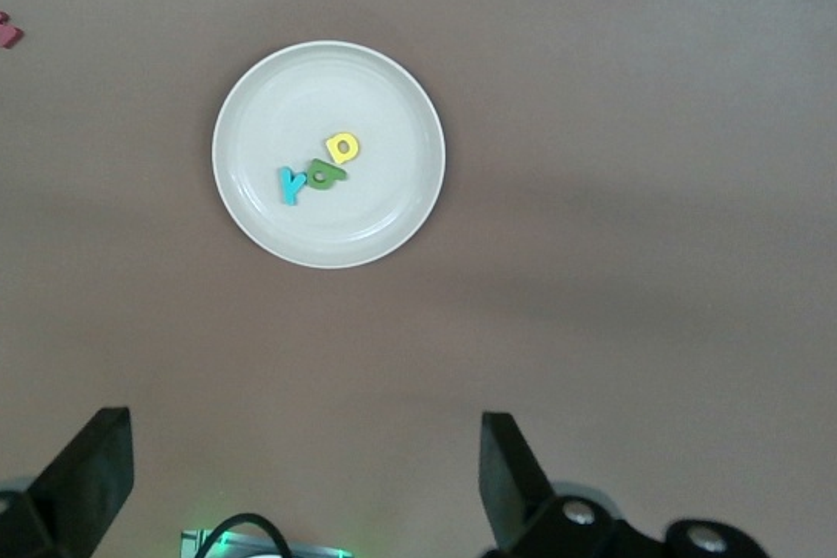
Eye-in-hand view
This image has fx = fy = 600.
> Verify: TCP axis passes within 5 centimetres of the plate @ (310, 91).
No
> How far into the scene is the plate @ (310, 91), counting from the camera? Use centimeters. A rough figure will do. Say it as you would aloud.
Fifty-one centimetres
